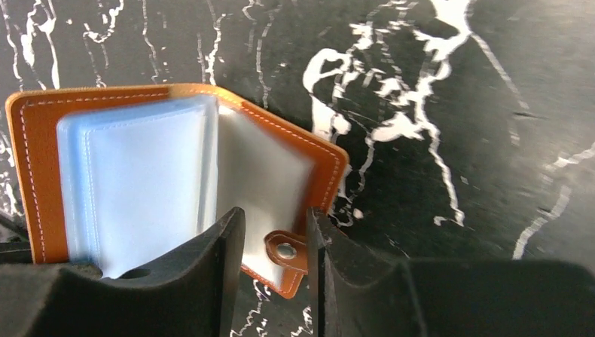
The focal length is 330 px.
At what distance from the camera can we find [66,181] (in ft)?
0.395

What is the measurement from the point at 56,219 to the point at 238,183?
77 mm

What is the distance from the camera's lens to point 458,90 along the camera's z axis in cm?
11.8

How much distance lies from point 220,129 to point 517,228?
0.133 meters

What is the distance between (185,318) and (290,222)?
0.306 ft

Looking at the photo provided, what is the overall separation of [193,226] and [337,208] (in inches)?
2.86

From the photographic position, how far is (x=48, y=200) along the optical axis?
0.120m

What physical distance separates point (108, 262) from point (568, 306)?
162 millimetres

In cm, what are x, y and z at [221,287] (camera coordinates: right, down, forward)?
(-2.4, 3.7, 10.0)

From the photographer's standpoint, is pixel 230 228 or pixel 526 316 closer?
pixel 526 316

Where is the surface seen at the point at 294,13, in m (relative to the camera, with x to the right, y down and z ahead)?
(-0.001, -0.062, 0.132)

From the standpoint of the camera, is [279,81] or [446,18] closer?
[446,18]

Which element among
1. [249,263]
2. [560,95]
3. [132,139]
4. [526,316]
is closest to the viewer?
[526,316]

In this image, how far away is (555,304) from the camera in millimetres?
31

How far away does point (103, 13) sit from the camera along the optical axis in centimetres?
17.7

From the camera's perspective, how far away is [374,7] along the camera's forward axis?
119 millimetres

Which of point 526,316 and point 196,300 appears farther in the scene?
point 196,300

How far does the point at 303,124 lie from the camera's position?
0.149 meters

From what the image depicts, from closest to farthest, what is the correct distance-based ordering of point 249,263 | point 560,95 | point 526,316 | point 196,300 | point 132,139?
1. point 526,316
2. point 196,300
3. point 560,95
4. point 132,139
5. point 249,263

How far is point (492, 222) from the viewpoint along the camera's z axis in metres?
0.129

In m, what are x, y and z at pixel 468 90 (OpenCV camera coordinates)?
(0.060, -0.027, 0.116)

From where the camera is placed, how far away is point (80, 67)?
0.202 m

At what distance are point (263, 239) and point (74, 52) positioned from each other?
0.165 metres
